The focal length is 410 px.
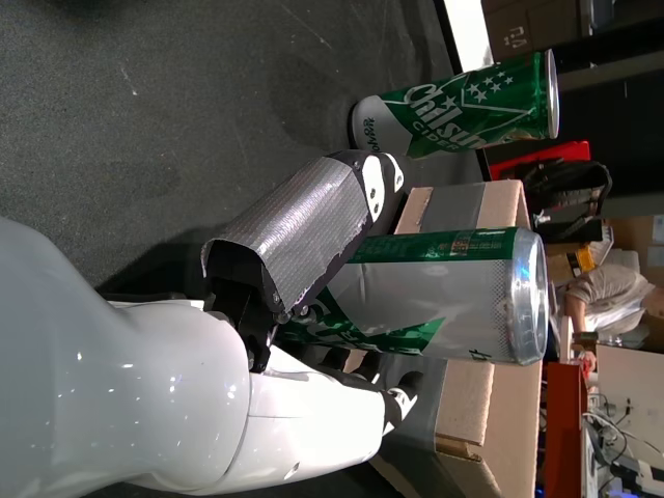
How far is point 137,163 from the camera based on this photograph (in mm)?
161

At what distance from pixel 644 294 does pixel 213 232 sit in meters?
2.629

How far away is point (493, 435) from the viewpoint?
14.83 inches

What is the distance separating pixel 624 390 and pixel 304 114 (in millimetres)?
1994

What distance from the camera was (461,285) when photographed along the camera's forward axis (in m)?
0.142

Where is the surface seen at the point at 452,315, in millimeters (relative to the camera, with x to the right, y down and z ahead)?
(42, 23, 144)

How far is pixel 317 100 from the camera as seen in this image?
0.267 metres

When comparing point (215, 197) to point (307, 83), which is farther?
point (307, 83)

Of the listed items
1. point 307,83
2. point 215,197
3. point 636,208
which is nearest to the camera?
point 215,197

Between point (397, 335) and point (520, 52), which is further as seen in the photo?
point (520, 52)

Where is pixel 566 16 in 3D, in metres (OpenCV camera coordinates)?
(1.341, -1.366, 2.328)

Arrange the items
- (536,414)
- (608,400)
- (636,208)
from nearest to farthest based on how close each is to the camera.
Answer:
1. (536,414)
2. (608,400)
3. (636,208)

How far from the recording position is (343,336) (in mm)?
174

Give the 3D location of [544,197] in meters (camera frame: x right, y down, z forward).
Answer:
(0.952, -0.246, 1.843)

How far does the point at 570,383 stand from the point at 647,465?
68.3 centimetres

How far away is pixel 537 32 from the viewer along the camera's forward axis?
2430mm

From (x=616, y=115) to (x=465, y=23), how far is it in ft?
9.707

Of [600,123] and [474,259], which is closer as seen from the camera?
[474,259]

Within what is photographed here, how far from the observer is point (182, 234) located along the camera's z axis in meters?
0.177

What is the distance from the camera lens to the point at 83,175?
0.473 feet

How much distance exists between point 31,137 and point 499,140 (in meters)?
0.246

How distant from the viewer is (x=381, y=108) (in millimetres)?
284

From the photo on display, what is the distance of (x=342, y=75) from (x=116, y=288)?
0.717 ft
